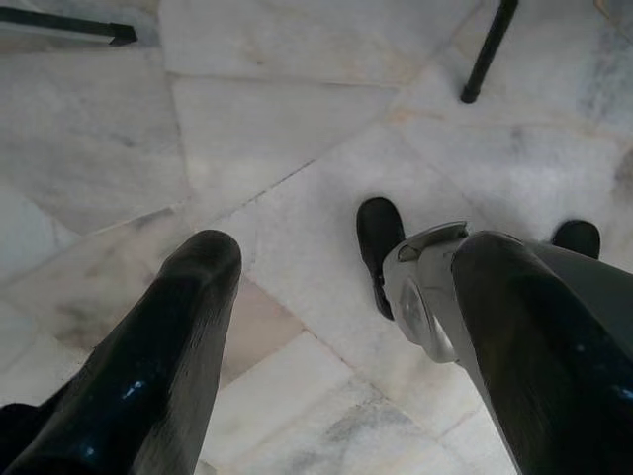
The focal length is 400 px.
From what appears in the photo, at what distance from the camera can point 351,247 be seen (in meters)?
0.615

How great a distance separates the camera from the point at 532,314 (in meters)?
0.069

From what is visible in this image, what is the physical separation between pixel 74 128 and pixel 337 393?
22.81 inches

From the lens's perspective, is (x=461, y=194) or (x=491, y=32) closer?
(x=491, y=32)

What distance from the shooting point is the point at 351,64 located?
58.1cm

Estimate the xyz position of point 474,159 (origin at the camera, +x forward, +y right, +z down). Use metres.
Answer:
(0.596, 0.229, -0.119)

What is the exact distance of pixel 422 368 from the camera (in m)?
0.634

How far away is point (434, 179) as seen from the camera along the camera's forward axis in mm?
602

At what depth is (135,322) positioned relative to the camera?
6.2 centimetres

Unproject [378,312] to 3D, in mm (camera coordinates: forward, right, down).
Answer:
(624, 90, 113)

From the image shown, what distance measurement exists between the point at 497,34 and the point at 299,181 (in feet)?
1.042

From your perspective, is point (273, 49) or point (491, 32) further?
point (273, 49)

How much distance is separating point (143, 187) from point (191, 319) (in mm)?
605

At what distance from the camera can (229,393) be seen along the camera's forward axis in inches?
25.57

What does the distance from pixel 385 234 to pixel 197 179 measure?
294 millimetres

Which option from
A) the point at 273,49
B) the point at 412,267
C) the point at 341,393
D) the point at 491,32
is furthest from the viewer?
the point at 341,393

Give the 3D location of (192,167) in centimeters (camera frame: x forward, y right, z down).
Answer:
(60.4, -19.4, -10.9)

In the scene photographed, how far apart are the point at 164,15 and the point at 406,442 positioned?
76.0cm

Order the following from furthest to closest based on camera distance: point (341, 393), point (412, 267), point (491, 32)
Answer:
1. point (341, 393)
2. point (491, 32)
3. point (412, 267)

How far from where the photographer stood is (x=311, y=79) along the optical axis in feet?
1.917

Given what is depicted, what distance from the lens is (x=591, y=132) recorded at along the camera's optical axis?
58.7 centimetres

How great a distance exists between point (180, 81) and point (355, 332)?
0.464m
